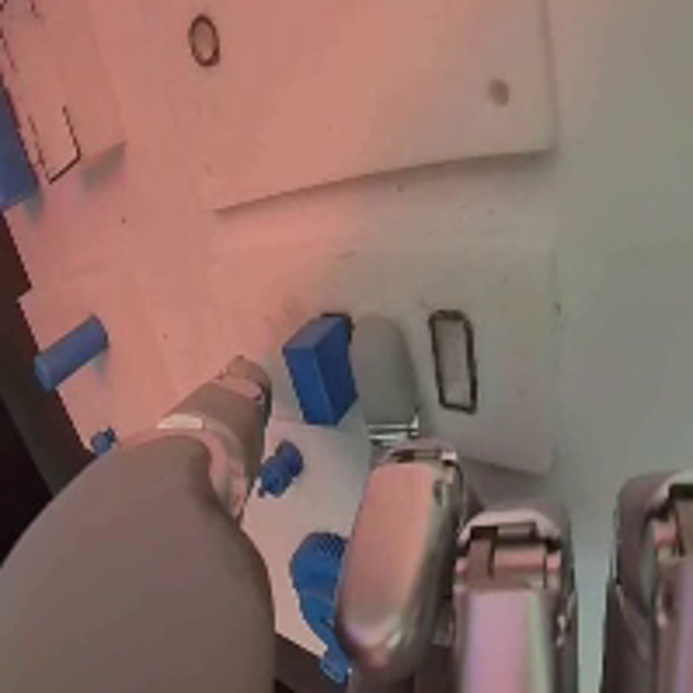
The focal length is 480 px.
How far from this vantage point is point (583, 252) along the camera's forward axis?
0.109 meters

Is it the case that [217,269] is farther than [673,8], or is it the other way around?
[217,269]

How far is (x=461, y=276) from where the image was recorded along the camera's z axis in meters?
0.123

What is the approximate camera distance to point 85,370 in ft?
0.862

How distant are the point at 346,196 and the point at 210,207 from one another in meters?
0.051

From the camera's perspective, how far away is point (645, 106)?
0.295 feet

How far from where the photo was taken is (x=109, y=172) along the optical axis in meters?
0.188

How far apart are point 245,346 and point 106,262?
92 millimetres

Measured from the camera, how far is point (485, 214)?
0.117m

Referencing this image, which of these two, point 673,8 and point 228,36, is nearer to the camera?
point 673,8

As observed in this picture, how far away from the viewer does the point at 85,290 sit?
0.232m

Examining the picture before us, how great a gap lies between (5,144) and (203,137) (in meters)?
0.140

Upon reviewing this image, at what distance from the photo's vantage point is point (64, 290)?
245 millimetres

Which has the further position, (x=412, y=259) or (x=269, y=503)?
(x=269, y=503)

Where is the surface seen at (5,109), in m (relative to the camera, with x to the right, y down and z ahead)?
(-0.171, -0.105, 0.200)

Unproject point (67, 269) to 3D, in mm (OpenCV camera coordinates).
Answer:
(-154, -39, 240)

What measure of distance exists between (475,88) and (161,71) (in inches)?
4.21

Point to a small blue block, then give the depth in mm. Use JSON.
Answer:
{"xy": [318, 360], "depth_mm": 134}
